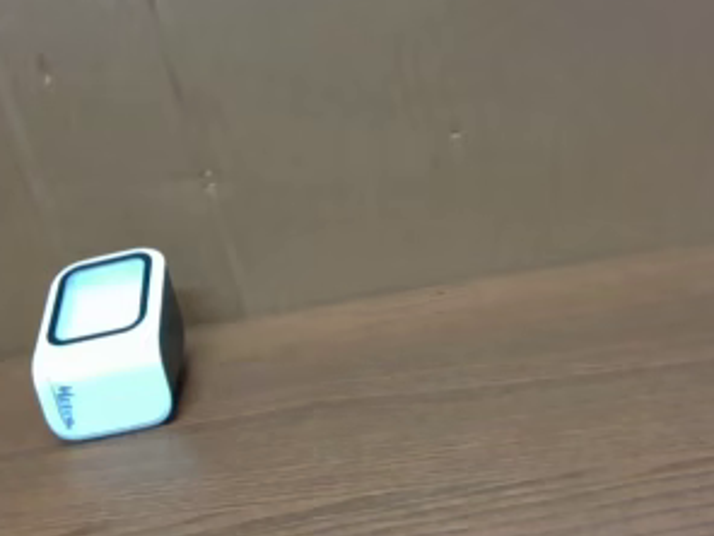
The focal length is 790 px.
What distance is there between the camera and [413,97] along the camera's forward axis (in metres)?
0.586

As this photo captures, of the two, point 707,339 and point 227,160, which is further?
point 227,160

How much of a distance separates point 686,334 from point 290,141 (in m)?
0.308

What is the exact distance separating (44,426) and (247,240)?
21.3 centimetres

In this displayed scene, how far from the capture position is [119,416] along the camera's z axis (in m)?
0.508

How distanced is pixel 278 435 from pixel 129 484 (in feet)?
0.314

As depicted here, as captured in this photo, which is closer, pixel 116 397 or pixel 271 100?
pixel 116 397

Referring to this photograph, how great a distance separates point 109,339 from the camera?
0.506 meters

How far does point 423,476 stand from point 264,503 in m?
0.088

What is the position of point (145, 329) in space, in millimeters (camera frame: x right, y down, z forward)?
(-140, 41, 510)

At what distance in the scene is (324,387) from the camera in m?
0.519

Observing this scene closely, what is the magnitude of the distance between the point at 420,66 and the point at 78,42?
254 millimetres

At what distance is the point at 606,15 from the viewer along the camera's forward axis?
0.557 metres

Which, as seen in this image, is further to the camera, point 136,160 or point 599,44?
point 136,160

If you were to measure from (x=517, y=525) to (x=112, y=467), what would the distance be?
0.260 metres

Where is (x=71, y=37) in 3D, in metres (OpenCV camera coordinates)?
(-0.214, -0.171, 0.584)

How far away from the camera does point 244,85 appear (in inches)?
23.21

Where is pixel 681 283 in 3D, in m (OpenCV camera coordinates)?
(0.221, 0.012, 0.550)

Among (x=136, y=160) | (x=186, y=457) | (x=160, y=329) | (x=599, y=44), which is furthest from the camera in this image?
(x=136, y=160)

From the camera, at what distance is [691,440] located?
1.295ft

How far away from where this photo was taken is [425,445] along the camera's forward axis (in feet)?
1.426

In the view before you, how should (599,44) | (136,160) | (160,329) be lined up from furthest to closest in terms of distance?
1. (136,160)
2. (599,44)
3. (160,329)

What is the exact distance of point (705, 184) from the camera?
59.5 centimetres
